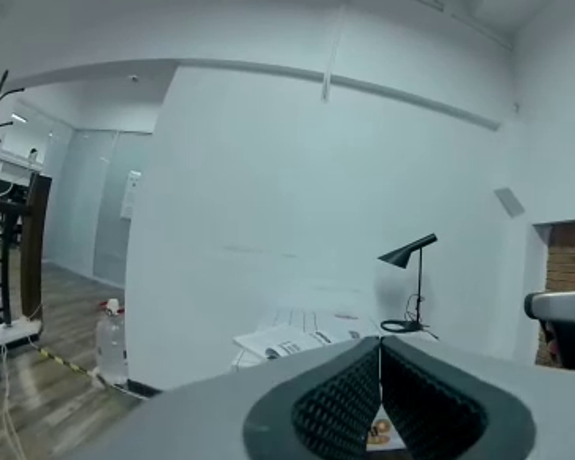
Could you figure out which of point x=207, y=410 and point x=506, y=282 is farther away?
Farther: point x=506, y=282
Give the depth of the lamp at x=409, y=252 relative to the camera. Roughly is fine.
Its depth is about 1046 mm.
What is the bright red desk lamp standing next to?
The desk lamp is black rather than red, and it stands next to the white wall.
Estimate how far from the lens point x=496, y=256 is. Roughly is fine.
It's 1148 mm away.
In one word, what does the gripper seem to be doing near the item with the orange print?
Grasping
camera to the open book at x=293, y=331 distance pls
Roughly is fine.
It's roughly 980 mm from the lens.
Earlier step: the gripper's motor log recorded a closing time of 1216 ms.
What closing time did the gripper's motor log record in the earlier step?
The log recorded a closing time of 1216 ms.
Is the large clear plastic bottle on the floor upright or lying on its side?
The bottle is standing upright.
